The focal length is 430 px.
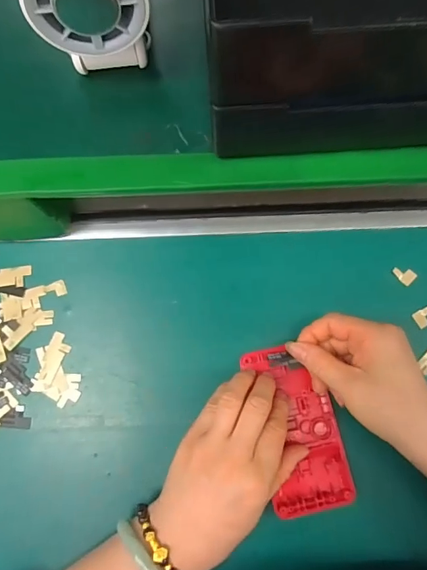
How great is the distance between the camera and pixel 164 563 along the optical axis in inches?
10.96

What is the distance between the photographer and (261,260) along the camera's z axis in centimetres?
61.9

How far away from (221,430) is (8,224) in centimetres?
24.4

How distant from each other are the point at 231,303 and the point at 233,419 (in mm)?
339

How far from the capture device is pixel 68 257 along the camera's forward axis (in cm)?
54.2

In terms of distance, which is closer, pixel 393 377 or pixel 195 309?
pixel 393 377

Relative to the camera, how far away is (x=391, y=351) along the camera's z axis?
28.9 cm

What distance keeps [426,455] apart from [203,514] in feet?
0.483

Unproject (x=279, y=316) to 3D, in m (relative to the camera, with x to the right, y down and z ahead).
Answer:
(0.097, 0.045, 0.628)

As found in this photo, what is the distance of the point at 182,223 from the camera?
387 millimetres

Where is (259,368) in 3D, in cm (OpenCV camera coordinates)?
(3.7, 6.6, 34.3)

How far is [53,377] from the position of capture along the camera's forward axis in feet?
1.147

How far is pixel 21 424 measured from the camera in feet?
1.132

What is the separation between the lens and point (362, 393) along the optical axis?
0.957 ft

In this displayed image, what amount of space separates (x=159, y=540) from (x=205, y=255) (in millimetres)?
391

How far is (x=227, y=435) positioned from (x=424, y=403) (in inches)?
5.15

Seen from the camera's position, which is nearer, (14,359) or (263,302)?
(14,359)

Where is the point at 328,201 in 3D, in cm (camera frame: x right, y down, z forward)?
(10.2, -7.4, 38.0)

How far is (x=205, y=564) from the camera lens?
0.941 feet

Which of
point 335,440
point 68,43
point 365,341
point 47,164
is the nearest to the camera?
point 68,43

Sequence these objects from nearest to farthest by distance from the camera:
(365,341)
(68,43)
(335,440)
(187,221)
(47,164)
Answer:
(68,43)
(47,164)
(365,341)
(335,440)
(187,221)

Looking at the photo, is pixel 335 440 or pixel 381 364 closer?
pixel 381 364

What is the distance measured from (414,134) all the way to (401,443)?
0.214 meters
